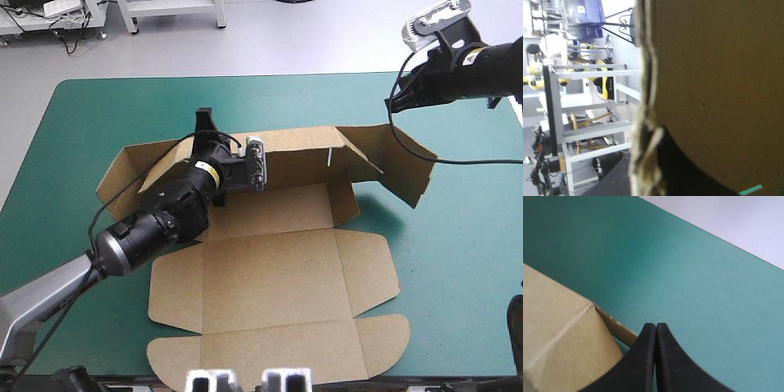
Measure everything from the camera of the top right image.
What depth does the camera see the spot at pixel [535, 112] at? Use m.
Answer:
about 5.1 m
Between the spot at pixel [534, 101] and the spot at pixel [583, 172], what's closest to the camera?
Answer:
the spot at pixel [583, 172]
Guess how far the spot at pixel [552, 162] is from the lens. Use m.
Answer:
about 2.1 m
How far would I have to move to get from the spot at pixel [613, 136] to the spot at pixel [688, 185] in a straight line? Use m.
Answer:
about 4.6 m
How far away from the viewer does the spot at pixel [613, 136] sit? Use m.
Answer:
about 4.5 m
Camera-to-spot at pixel [546, 156] range? Use m.
Answer:
about 2.2 m
So how far is the spot at pixel [535, 112] from the spot at pixel [534, 101]? Use m.
Answer:
about 0.3 m
